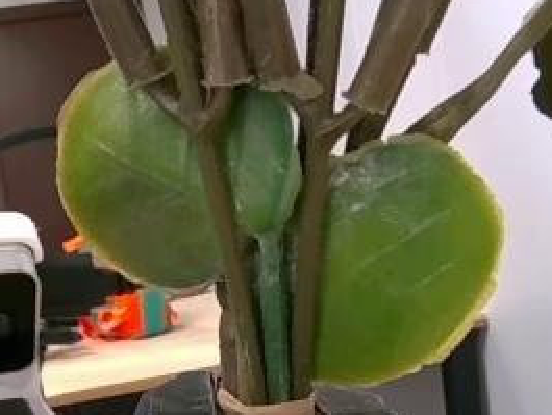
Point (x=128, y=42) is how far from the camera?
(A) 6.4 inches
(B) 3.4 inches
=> B
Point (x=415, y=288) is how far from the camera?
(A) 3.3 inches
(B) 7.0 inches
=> A
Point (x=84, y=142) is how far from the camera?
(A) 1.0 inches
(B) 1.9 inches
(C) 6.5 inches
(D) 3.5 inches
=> D
